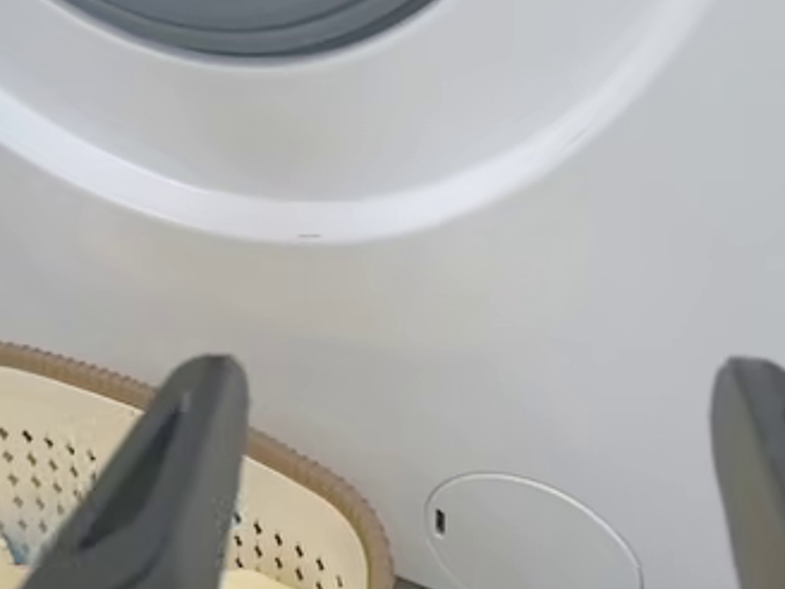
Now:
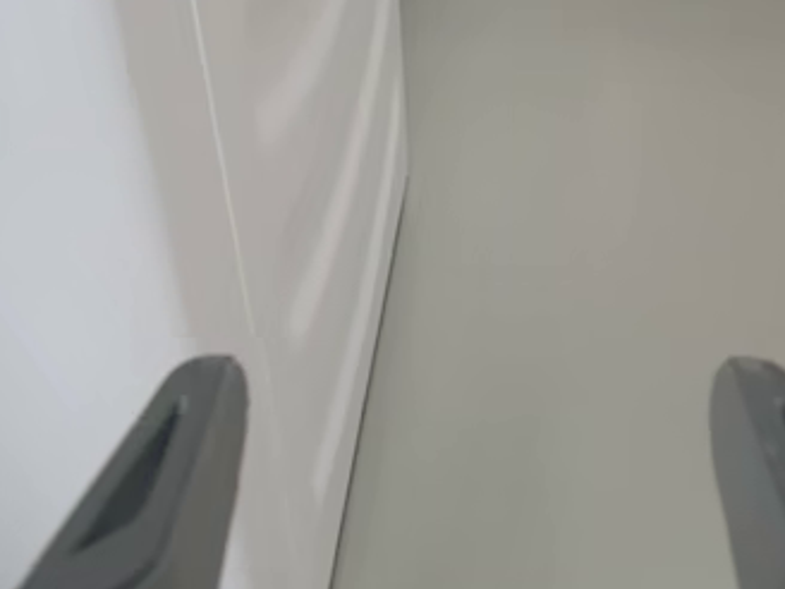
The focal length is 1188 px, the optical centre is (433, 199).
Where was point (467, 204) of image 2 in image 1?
out of view
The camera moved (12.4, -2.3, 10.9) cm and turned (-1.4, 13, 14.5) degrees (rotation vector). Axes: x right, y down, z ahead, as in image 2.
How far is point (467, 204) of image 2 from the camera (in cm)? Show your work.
Match in image 1: out of view, so can't triangulate
Depth by eye ≈ 76.5 cm
